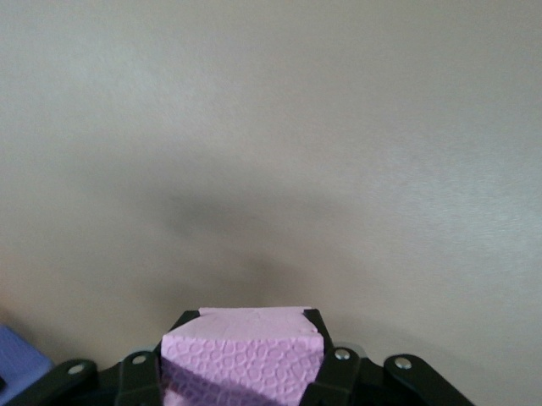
As for pixel [383, 84] and the pink block @ [245, 356], the farther away is pixel [383, 84].
Out of pixel [299, 345] and pixel [304, 44], the one further from the camera is pixel [304, 44].
The range offset of pixel [86, 79] beyond pixel [373, 369] is sixteen centimetres.
Pixel [102, 226] appears at a camera distance of twenty-seven centimetres.
